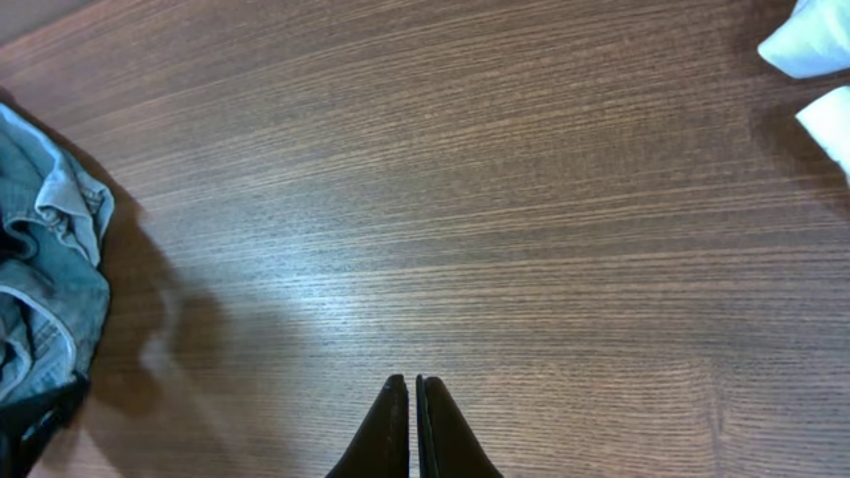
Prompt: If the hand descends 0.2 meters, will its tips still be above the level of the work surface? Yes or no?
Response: no

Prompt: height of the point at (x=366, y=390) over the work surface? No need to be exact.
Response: It's 0.00 meters up.

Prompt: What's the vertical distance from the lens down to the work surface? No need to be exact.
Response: It's 0.21 meters up.

